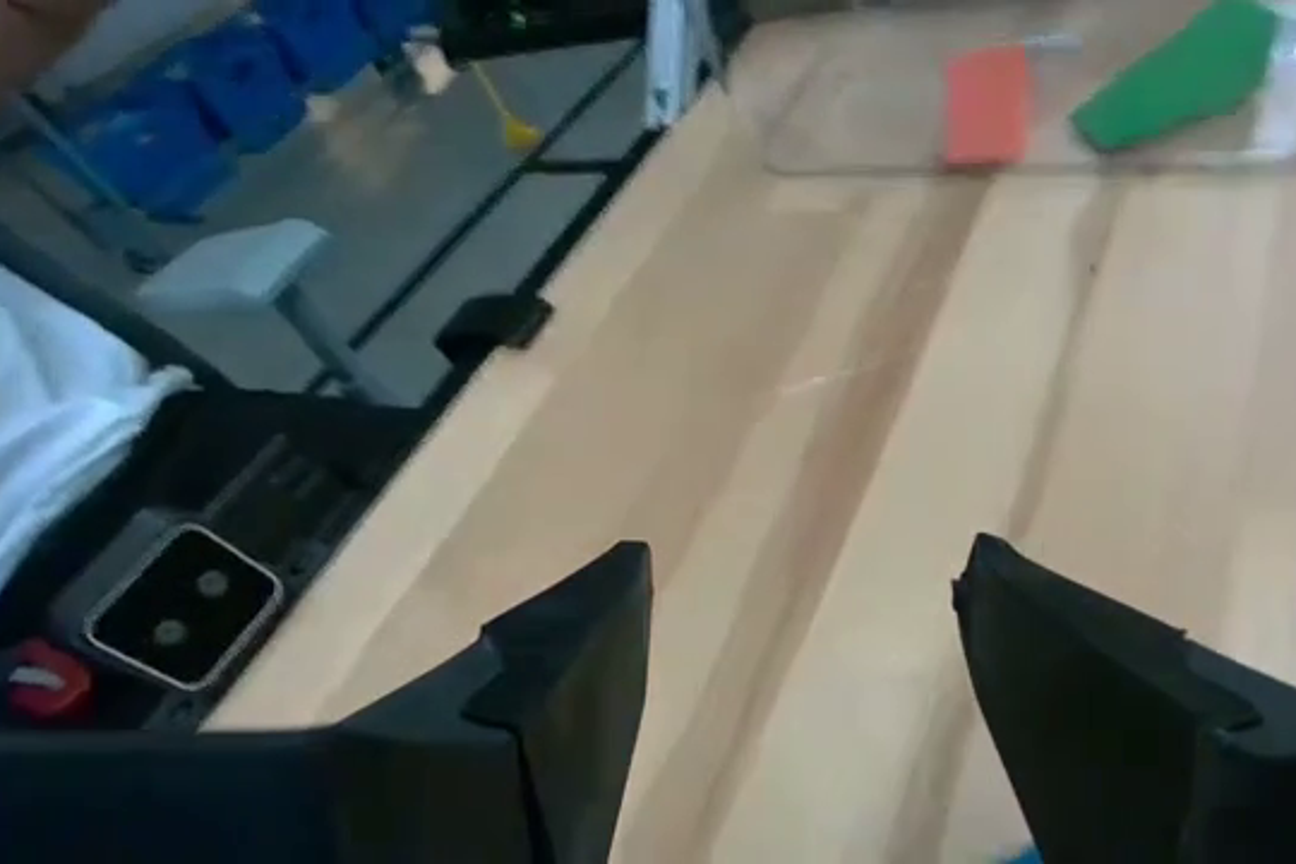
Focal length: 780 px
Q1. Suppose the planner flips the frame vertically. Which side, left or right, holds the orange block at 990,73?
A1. Right

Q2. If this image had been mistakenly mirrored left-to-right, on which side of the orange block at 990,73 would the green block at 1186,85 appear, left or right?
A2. Left

